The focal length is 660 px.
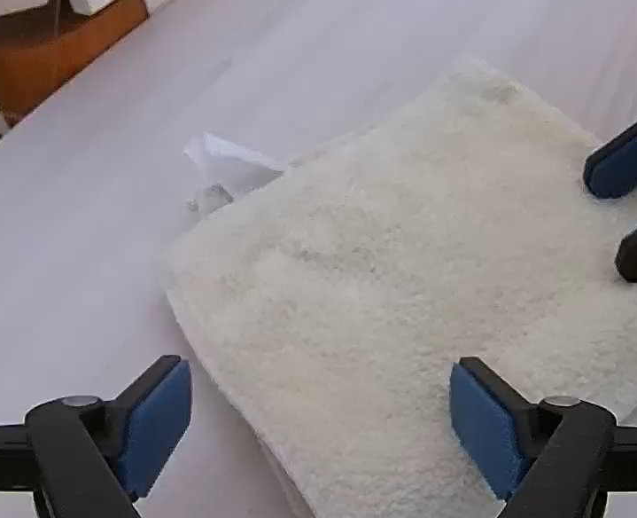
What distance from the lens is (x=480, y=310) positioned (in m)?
0.185

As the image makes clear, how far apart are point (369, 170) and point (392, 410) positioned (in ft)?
0.287

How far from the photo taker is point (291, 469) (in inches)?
6.36

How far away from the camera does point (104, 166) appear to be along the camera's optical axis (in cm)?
27.6

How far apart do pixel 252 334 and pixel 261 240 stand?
3.4cm

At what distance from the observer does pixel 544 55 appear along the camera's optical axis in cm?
28.1

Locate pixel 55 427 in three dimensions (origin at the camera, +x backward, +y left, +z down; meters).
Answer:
(-0.096, 0.041, 0.027)

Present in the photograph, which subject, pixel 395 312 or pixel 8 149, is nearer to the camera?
pixel 395 312

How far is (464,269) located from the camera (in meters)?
0.194

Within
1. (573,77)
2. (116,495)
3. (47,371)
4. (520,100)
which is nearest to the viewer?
(116,495)

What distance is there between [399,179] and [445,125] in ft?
0.104

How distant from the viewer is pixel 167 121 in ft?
0.952

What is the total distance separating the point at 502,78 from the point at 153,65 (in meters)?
0.178

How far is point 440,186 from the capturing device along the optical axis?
0.215 m

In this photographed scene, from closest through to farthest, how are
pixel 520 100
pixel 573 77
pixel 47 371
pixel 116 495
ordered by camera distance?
pixel 116 495 < pixel 47 371 < pixel 520 100 < pixel 573 77

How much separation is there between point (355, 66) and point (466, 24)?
6.3 centimetres

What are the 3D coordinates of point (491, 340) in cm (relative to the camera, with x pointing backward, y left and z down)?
(-17.9, -4.8, 2.3)

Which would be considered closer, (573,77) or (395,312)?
(395,312)

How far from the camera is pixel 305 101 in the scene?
28.3 cm

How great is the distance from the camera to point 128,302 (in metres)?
0.226

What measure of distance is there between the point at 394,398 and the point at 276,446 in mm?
33

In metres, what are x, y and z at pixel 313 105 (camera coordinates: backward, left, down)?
(-0.281, 0.002, -0.066)

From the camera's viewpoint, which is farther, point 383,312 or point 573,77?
point 573,77
